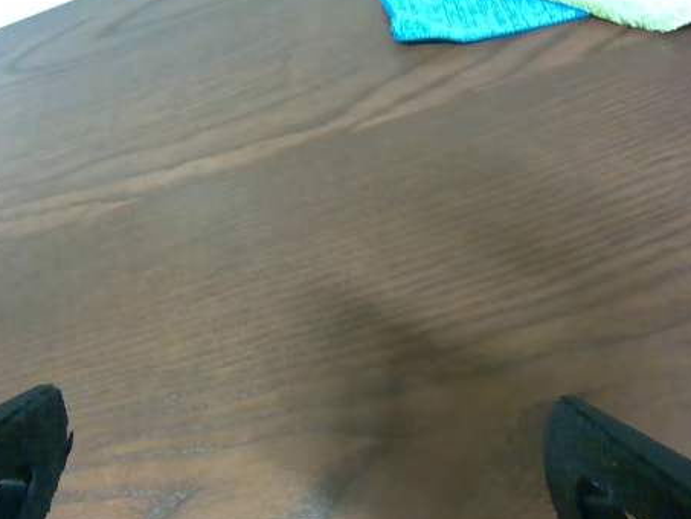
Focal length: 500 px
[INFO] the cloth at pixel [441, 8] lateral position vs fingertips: 9.2 cm to the right.
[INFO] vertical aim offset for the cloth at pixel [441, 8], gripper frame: 8.2 cm up.
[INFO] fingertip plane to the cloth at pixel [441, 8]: 30.2 cm.
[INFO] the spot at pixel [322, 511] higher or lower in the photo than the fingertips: Lower.
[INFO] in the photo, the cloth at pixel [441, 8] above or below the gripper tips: Above.
